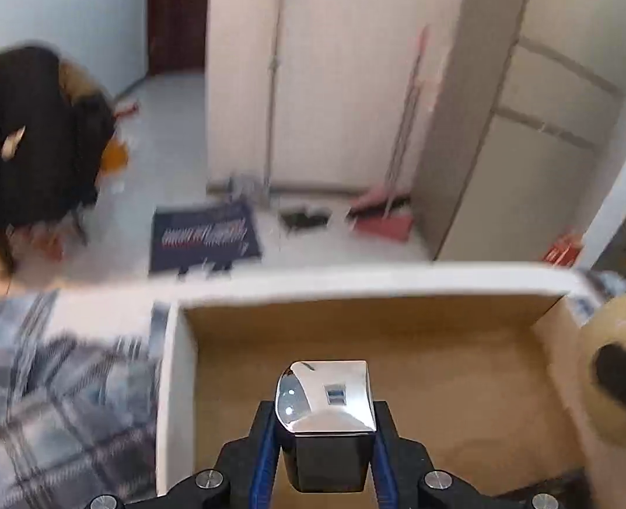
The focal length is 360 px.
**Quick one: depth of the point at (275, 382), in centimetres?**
17.5 cm

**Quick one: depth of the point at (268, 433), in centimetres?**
9.1 cm

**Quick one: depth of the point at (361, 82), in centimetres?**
132.2 cm

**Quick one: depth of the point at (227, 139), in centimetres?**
147.5 cm

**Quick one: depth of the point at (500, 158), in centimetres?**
106.5 cm

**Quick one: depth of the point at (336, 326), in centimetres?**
18.3 cm

